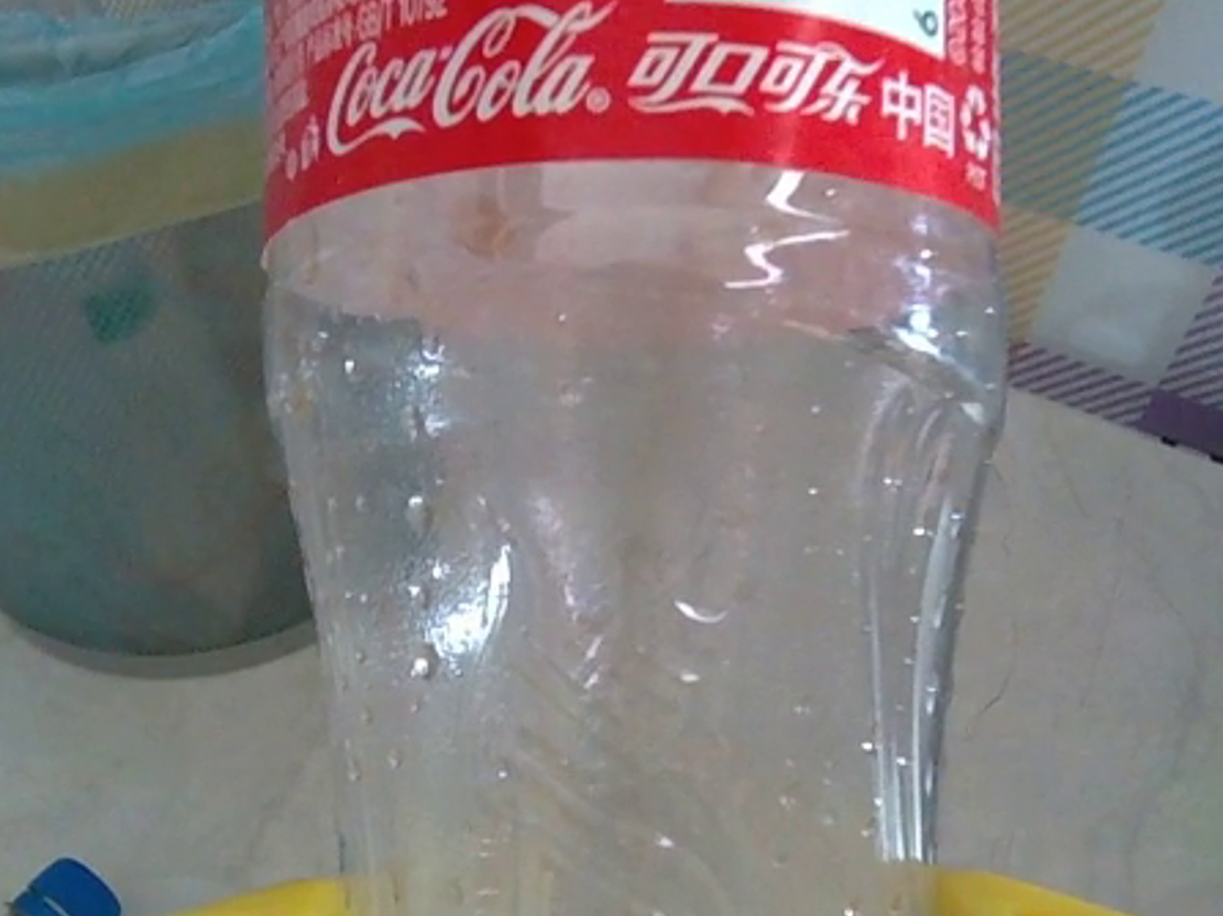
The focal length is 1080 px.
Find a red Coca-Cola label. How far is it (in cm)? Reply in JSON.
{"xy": [467, 15], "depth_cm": 6.9}
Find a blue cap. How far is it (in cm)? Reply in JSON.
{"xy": [67, 906], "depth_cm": 35.6}
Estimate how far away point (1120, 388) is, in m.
0.70
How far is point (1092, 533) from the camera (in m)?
0.57
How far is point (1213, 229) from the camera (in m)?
0.61
